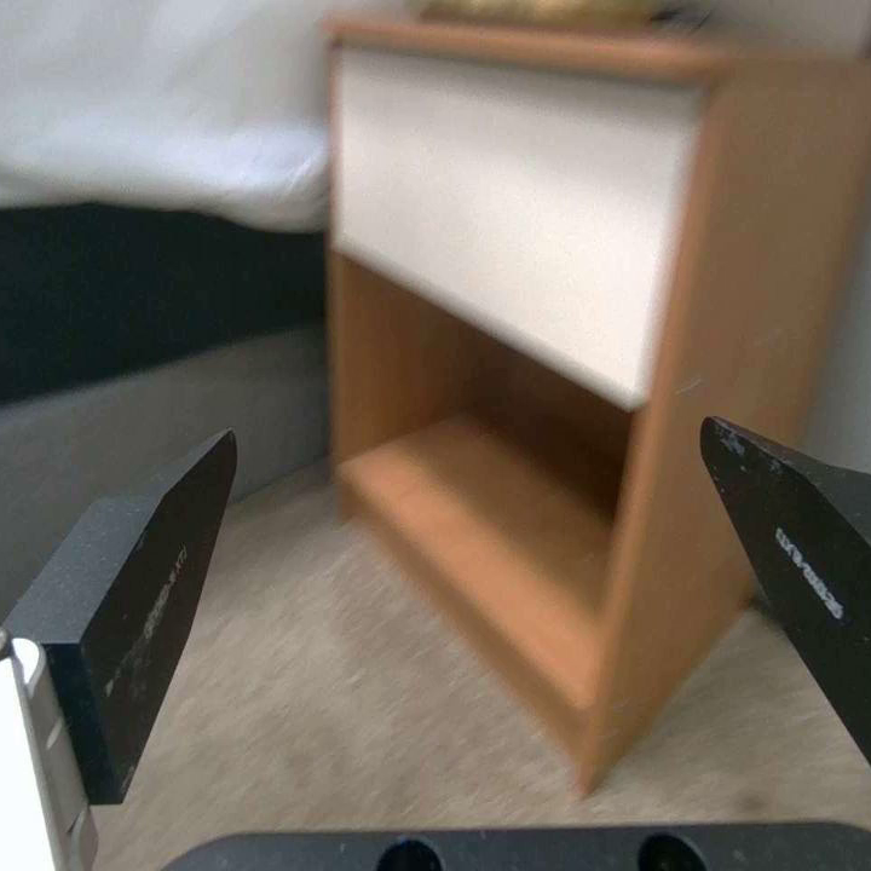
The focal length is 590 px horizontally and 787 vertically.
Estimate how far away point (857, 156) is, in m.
0.473
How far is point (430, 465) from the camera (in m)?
0.731
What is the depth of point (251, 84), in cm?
55.2
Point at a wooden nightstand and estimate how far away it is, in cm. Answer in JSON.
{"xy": [565, 399], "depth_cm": 83.0}
